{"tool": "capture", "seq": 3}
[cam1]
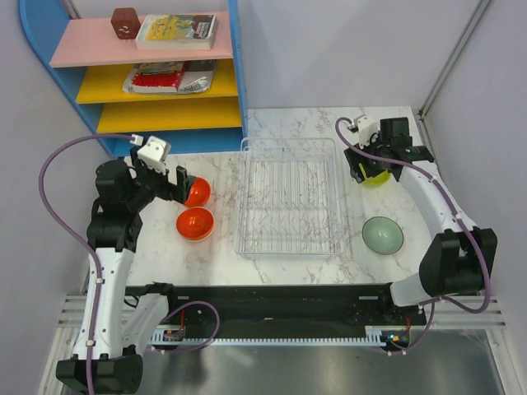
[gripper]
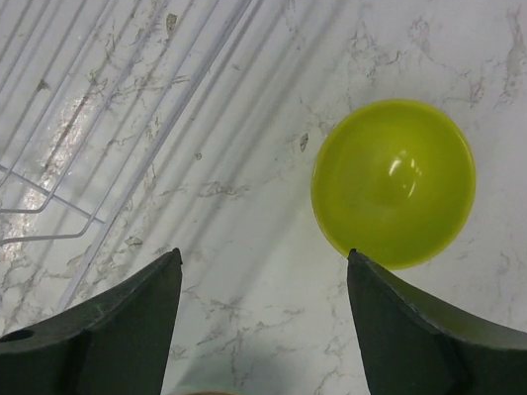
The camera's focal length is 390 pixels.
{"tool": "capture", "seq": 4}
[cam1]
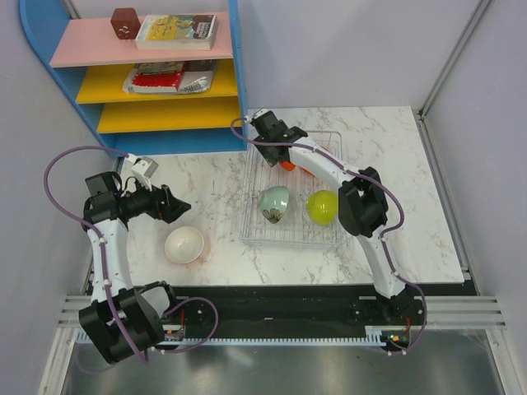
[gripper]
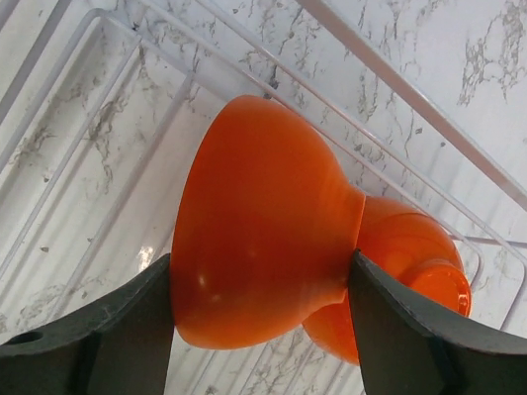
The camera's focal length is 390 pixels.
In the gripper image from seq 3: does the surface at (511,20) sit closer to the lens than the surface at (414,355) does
No.
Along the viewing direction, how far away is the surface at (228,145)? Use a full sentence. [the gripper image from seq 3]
The distance from the camera to the surface at (228,145) comes out to 11.5 inches.
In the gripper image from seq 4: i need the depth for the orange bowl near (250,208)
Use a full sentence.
The camera is separated from the orange bowl near (250,208) by 5.0 inches.
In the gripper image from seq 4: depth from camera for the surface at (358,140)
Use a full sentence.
Judging by eye, the surface at (358,140) is 10.6 inches from the camera.
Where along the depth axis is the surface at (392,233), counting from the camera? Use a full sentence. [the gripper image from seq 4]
In camera coordinates, the surface at (392,233) has a depth of 7.8 inches.
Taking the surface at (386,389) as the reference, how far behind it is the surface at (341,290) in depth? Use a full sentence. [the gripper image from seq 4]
With the surface at (386,389) set to zero depth, the surface at (341,290) sits at 2.0 inches.
